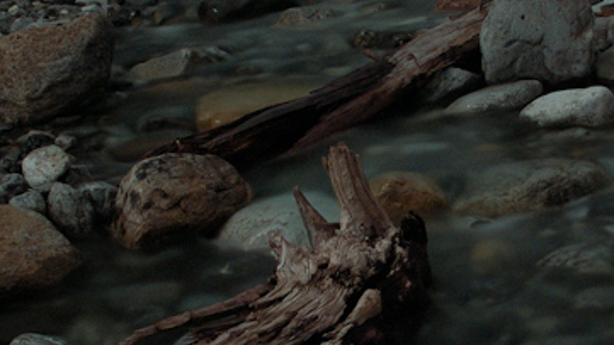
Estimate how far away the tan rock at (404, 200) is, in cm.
349.2
